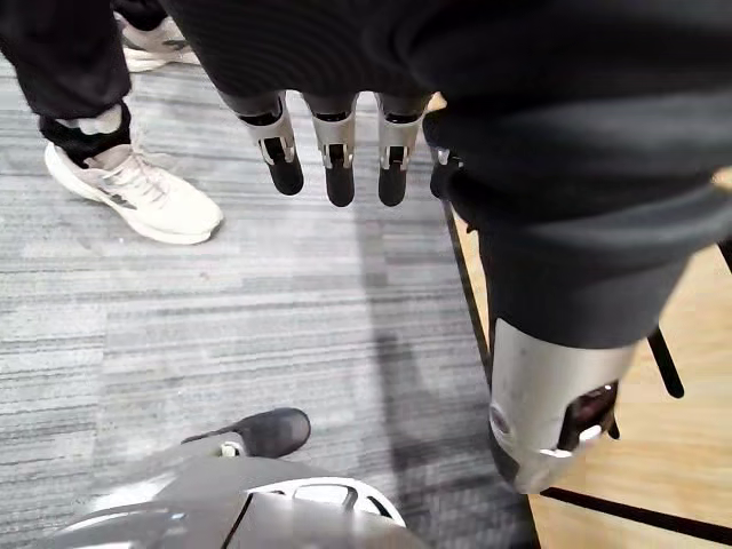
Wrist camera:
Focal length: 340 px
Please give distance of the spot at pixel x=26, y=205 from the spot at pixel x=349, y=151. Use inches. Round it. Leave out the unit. 27
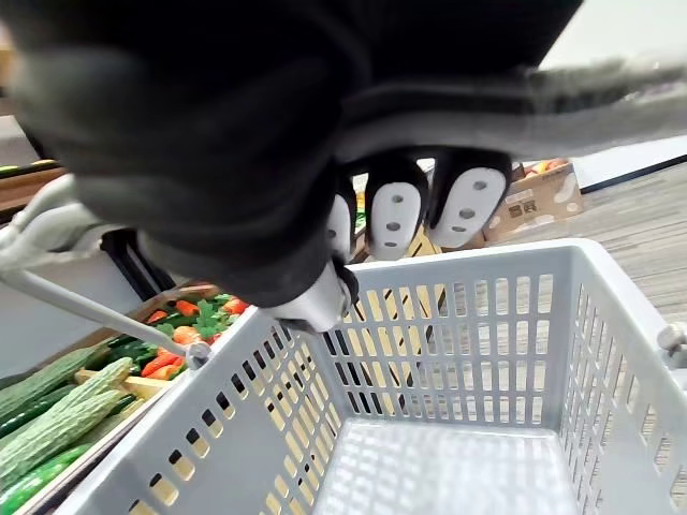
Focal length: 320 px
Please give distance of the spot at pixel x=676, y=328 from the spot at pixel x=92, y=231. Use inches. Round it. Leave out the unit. 8
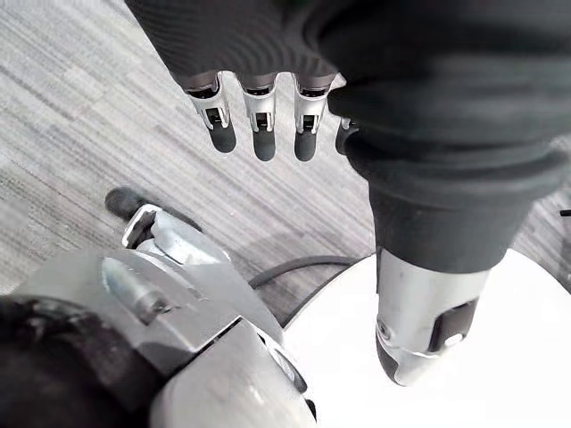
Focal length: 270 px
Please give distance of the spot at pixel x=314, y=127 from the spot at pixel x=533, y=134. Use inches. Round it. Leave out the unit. 6
